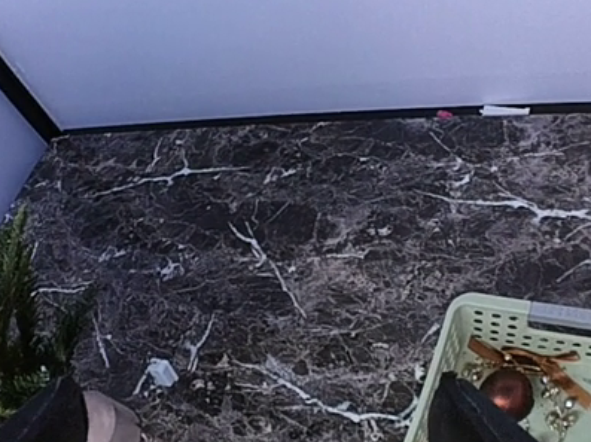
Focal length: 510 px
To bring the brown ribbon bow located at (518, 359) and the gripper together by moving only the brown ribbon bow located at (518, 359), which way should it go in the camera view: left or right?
Left
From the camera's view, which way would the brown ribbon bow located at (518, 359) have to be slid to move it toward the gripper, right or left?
Left
